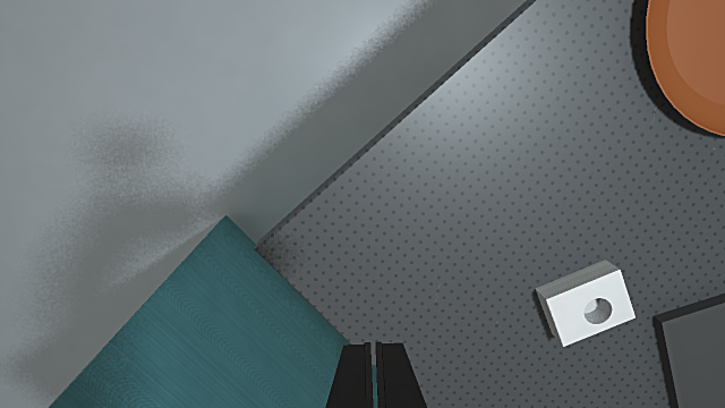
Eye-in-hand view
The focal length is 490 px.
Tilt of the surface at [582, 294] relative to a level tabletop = 0 deg
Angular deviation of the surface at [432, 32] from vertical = 90 deg
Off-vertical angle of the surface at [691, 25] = 90 deg
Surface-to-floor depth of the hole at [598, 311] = 2 centimeters
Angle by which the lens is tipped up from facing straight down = 14 deg
